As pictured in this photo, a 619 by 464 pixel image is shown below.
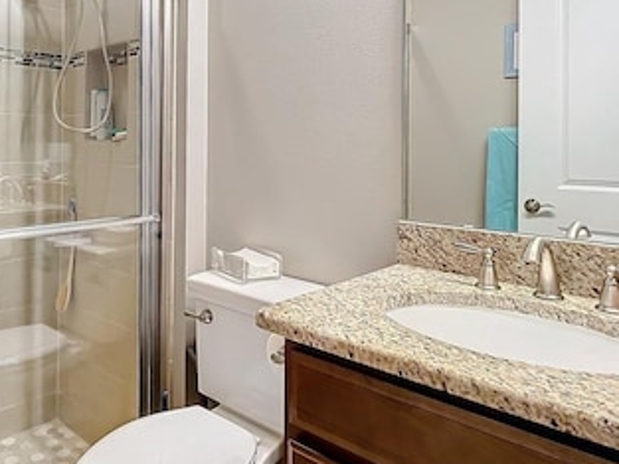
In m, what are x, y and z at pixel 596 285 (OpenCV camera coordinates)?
(0.54, 0.09, 1.22)

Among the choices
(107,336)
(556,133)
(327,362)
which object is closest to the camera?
(327,362)

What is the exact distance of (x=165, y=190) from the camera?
72.9 inches

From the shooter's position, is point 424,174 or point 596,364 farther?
point 424,174

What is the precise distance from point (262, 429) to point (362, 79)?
0.99 meters

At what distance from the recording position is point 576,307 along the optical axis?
116cm

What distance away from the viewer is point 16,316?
5.71 ft

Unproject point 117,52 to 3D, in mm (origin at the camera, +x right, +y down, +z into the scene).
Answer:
(-657, -616, 1714)

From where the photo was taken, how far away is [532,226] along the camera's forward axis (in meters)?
1.31

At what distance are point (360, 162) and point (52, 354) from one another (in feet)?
4.23

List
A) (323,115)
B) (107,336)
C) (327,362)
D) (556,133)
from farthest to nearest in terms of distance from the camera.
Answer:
(107,336) → (323,115) → (556,133) → (327,362)

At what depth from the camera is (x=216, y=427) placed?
1.49 m

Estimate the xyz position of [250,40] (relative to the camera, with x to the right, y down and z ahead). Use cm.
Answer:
(-19, -62, 166)

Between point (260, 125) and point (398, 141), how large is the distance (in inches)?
18.2

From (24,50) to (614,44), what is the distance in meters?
1.56

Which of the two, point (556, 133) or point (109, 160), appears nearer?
point (556, 133)

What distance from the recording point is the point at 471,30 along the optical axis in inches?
51.4

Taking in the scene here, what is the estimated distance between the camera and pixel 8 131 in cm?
153

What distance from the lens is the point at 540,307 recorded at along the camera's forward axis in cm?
116

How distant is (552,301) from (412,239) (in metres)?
0.34

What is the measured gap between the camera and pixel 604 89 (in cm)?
120

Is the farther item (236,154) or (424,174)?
(236,154)

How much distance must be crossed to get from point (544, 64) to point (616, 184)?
0.28 meters
